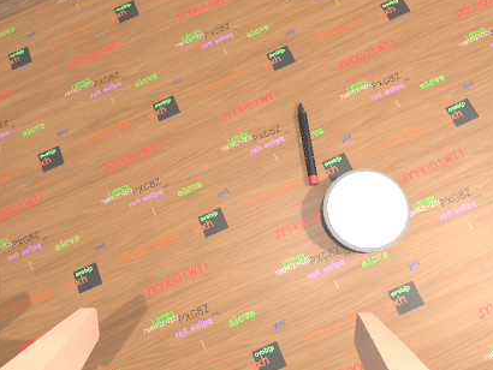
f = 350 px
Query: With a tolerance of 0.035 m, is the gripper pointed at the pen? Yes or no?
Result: no
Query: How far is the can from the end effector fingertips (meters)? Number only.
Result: 0.245
